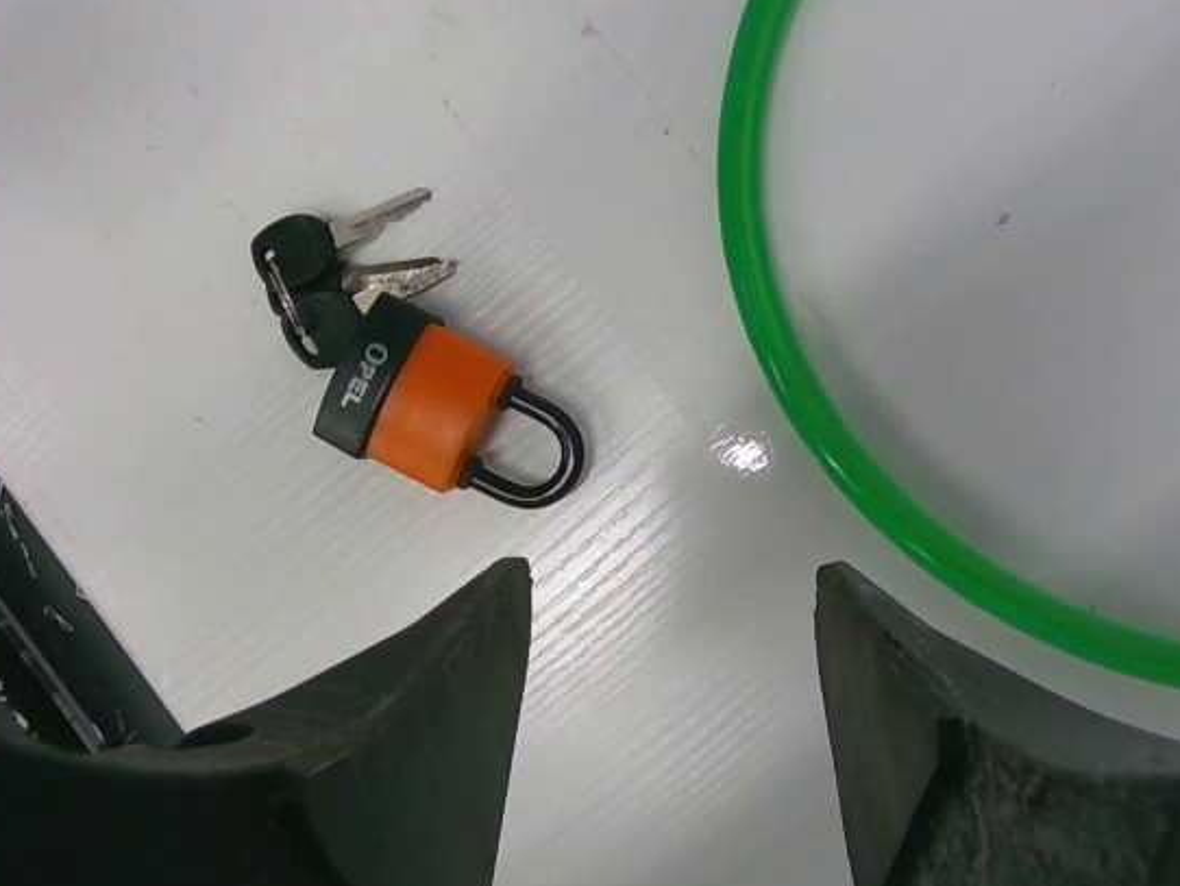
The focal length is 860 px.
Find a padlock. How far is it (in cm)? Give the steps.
Pixel: (414, 395)
Endpoints: (343, 358), (573, 486)
Apparent size = √((573 - 343)² + (486 - 358)²) = 263 px
True size ≈ 7.2 cm
Depth = focal length · true size / apparent size = 860 · 7.2 / 263 = 23.5 cm
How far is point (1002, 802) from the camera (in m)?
0.063
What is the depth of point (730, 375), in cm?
24.4
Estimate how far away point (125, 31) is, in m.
0.262
